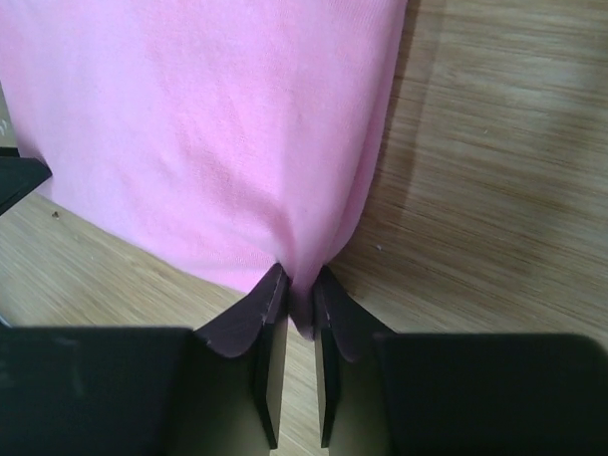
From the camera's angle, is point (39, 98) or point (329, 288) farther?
point (39, 98)

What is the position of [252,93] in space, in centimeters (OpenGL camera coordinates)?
(-1.7, 4.6, -13.3)

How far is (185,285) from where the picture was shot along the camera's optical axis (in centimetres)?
21.2

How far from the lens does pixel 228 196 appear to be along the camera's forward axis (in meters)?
0.151

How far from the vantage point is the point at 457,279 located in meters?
0.121

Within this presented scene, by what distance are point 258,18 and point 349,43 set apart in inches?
1.34

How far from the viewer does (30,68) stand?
0.210 m

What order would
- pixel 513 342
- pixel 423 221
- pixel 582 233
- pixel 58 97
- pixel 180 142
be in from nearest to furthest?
pixel 513 342 → pixel 582 233 → pixel 423 221 → pixel 180 142 → pixel 58 97

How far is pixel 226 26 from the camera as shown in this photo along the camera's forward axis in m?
0.130

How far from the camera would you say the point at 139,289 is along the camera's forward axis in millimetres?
245

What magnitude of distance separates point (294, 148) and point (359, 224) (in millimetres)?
34

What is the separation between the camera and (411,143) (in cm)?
11.6

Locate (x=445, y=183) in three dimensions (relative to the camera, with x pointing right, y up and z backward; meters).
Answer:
(0.041, 0.013, -0.114)

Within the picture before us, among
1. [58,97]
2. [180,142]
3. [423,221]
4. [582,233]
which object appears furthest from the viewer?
[58,97]

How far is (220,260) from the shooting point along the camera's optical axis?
164 mm

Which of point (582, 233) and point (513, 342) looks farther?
point (582, 233)

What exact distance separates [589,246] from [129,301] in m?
0.252

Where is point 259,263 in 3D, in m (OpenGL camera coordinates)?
(-0.017, -0.014, -0.153)

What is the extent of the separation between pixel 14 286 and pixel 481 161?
0.462 m

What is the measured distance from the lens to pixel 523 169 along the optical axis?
0.332 ft

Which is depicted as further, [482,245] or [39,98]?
[39,98]

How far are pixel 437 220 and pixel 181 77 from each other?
0.108 metres

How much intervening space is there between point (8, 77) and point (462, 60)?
0.246m
